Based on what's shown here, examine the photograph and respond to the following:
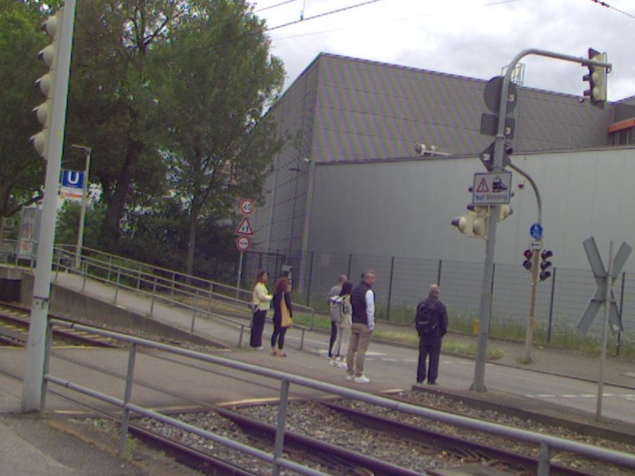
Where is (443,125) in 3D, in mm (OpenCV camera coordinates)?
(6747, -5758, 43671)

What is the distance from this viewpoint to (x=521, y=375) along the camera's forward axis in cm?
1957

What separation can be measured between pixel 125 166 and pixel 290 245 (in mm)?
9887

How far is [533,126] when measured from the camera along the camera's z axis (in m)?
44.8

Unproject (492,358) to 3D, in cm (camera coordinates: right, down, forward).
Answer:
(489, 324, 2279)

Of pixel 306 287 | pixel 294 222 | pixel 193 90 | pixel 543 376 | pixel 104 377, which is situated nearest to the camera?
pixel 104 377

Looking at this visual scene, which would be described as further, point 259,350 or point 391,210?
point 391,210

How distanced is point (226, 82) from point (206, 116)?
8.14 feet

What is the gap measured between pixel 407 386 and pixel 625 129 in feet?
115

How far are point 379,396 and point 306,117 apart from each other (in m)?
33.5

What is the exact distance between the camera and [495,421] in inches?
442

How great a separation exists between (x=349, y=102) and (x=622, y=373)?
24.3 meters

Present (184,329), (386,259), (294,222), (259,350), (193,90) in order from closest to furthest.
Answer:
(259,350) < (184,329) < (193,90) < (386,259) < (294,222)

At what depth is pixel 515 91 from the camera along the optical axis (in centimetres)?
1293

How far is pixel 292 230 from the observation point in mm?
45245

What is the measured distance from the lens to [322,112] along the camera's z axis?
42299mm

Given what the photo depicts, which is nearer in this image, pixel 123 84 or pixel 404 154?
pixel 123 84

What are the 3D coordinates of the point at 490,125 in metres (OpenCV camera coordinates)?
(9.34, -5.85, 44.25)

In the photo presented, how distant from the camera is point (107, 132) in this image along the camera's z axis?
39.0m

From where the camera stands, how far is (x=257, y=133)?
34.8 metres

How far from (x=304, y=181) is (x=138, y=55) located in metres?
10.5

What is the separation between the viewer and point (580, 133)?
45445mm
